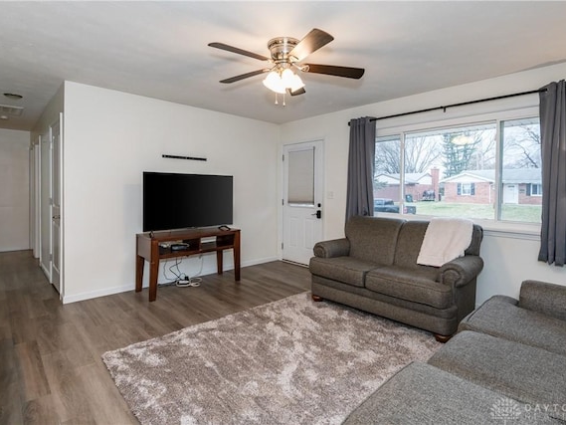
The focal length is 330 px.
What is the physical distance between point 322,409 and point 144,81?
3.48 m

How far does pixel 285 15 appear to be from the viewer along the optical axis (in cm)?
219

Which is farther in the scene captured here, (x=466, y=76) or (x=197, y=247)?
(x=197, y=247)

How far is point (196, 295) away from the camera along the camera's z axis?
12.9 feet

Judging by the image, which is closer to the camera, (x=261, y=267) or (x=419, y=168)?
(x=419, y=168)

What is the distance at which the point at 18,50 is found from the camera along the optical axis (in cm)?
273

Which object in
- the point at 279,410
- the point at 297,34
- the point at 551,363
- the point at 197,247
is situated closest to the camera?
the point at 551,363

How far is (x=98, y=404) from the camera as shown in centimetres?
195

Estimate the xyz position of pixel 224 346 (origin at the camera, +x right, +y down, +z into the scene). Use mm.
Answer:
(-474, 1083, 2630)

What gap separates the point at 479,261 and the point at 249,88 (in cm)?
302

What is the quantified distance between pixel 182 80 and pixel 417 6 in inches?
93.5

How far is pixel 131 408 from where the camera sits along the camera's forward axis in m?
1.90

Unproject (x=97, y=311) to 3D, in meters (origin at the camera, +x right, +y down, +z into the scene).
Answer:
(-1.93, 1.03, 3.40)

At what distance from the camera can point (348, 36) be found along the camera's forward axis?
2507 mm

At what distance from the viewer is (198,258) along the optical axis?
4783mm

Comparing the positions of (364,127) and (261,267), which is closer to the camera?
(364,127)

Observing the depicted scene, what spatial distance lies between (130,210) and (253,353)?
2.54 m

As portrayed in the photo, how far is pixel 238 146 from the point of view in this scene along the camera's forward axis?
17.0 feet

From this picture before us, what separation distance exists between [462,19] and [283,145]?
3702mm

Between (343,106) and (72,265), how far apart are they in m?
3.92

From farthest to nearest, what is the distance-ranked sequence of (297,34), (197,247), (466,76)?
(197,247)
(466,76)
(297,34)

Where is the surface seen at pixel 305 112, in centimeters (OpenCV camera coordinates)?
(34, -150, 493)

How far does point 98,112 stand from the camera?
12.3 feet
